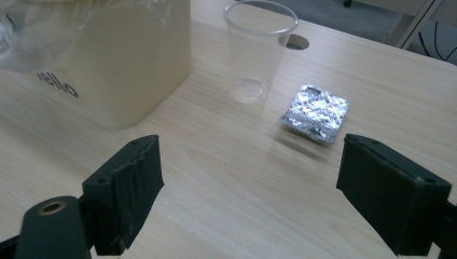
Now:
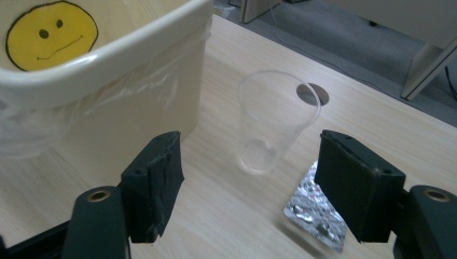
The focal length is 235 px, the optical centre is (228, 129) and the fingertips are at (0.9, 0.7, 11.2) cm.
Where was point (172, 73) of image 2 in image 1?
out of view
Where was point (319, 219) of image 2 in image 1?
[311, 126]
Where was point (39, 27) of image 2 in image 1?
out of view
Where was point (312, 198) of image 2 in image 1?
[303, 114]
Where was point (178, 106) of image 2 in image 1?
[173, 41]
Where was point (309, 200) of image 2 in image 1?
[301, 116]
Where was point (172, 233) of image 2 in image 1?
[180, 153]
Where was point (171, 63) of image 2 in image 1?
out of view
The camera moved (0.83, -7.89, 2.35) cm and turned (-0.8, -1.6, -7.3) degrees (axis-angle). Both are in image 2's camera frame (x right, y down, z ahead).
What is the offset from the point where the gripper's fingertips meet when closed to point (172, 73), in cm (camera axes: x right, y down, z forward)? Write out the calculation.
In image 1: out of view, so can't triangulate
Estimated depth: about 17.0 cm
Right of the camera = (x - centre x) * depth / focal length = (172 - 228) * 17.0 / 235 = -4.1 cm
Down from the camera = (y - centre y) * depth / focal length = (73 - 129) * 17.0 / 235 = -4.1 cm
Offset = (right, down, depth) - fingertips = (-4.1, -4.1, 17.0) - (0.9, 0.7, 11.2) = (-5.0, -4.8, 5.8) cm
Between the fingers? no
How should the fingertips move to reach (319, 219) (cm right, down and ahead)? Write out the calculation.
In image 1: (311, 126)
Lens distortion: small
Corrected for the turn = (311, 126) rotated by (0.8, 1.6, 7.3) degrees = (318, 134)
Parallax in y = 134 - 219 = -85 px
Pixels from centre = 134 - 129 = 5 px
Depth = (focal length * move down - pixels from centre * move ahead) / parallax = (235 * (-7.89) - 5 * 2.35) / (-85) = (-1854.15 - 11.75) / (-85) = -1865.9 / (-85) = 22.0 cm
Right of the camera: about 8.6 cm
Down from the camera: about 8.5 cm
Offset = (right, down, depth) - fingertips = (8.6, 8.5, 22.0) - (0.9, 0.7, 11.2) = (7.7, 7.8, 10.8) cm
Between the fingers? no
